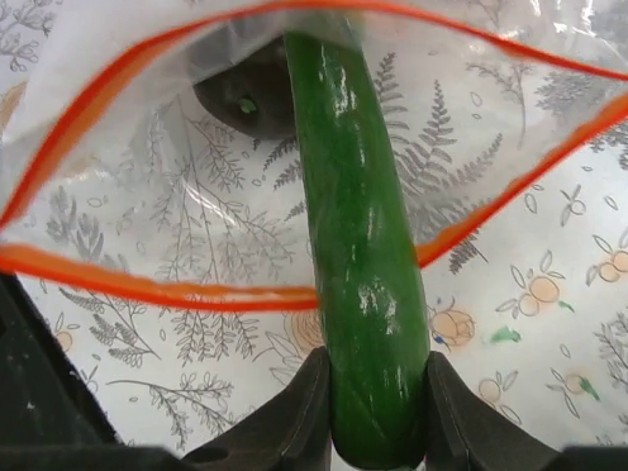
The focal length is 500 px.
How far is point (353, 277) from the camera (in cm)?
13.2
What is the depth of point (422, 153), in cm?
24.1
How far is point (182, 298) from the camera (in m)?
0.24
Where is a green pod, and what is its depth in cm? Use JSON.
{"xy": [366, 265], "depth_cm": 13.3}
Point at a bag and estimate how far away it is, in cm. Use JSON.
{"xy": [147, 185], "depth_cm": 25.8}
